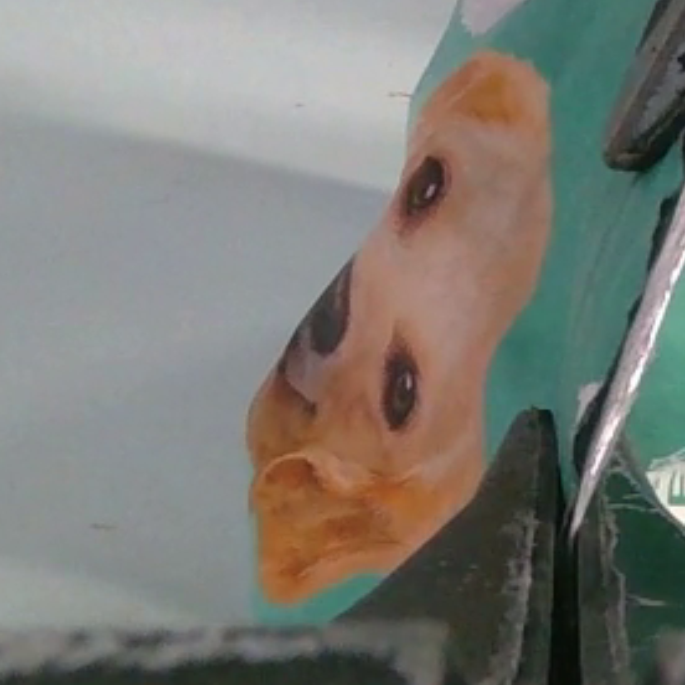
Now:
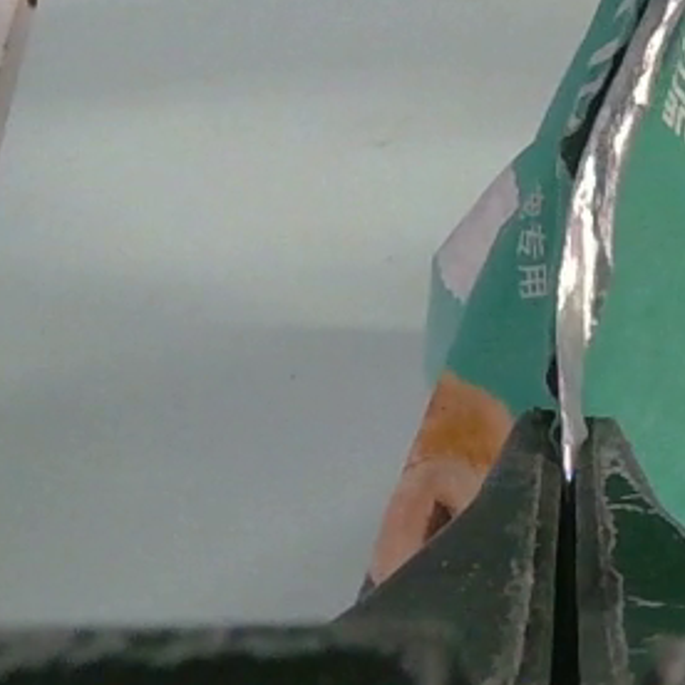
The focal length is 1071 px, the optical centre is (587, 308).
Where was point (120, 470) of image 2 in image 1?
out of view
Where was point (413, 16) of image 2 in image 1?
out of view
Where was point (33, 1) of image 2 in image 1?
out of view
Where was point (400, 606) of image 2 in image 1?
on the gripper
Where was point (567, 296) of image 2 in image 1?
moved
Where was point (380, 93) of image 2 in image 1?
out of view
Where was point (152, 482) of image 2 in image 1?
out of view
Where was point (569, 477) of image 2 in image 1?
on the gripper
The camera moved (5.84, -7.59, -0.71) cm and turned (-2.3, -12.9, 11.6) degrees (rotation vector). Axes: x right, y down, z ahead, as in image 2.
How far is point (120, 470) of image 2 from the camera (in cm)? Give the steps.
Same point in image 1: out of view, so can't triangulate
Estimated depth ≈ 54.5 cm
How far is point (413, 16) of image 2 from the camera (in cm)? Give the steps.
Same point in image 1: out of view, so can't triangulate
Estimated depth ≈ 59.5 cm
